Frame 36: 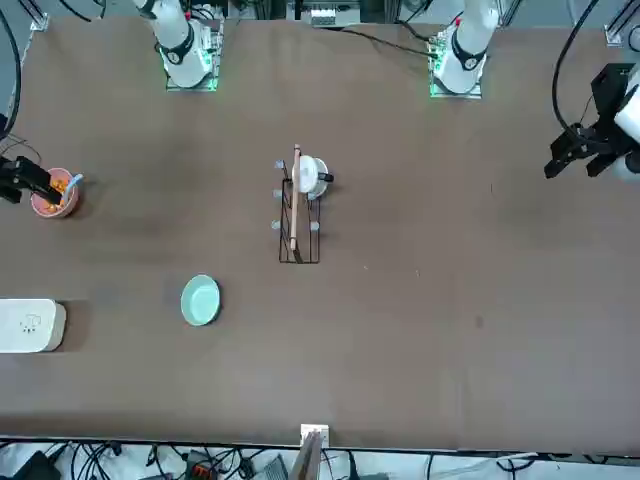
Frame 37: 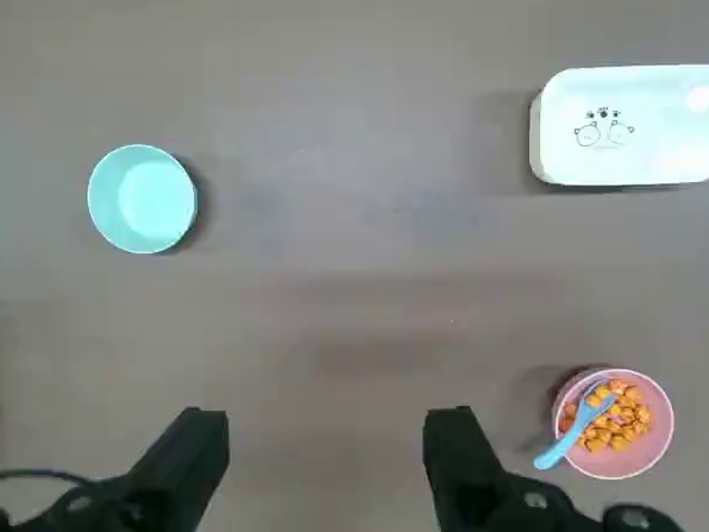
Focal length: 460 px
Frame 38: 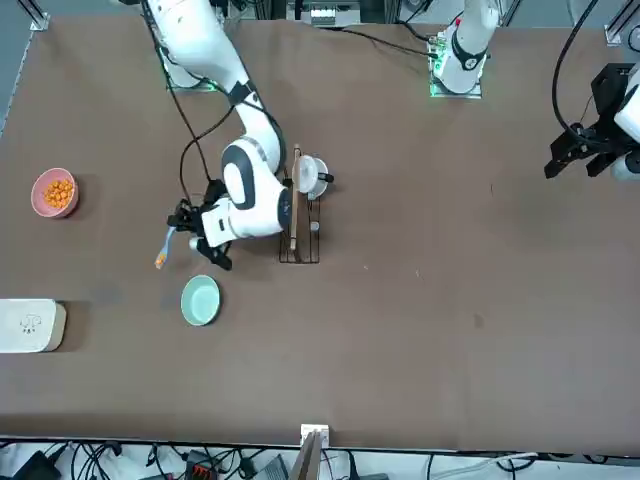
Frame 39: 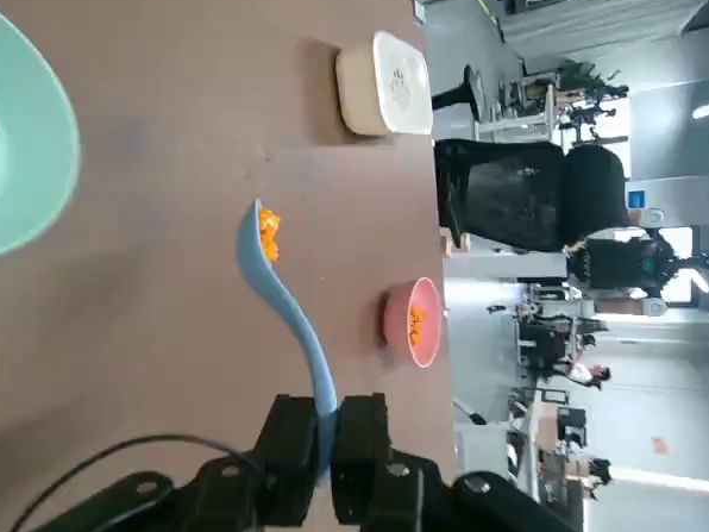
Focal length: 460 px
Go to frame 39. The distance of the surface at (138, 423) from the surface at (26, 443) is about 7.2cm.
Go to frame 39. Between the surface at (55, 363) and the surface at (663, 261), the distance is 239.7cm.
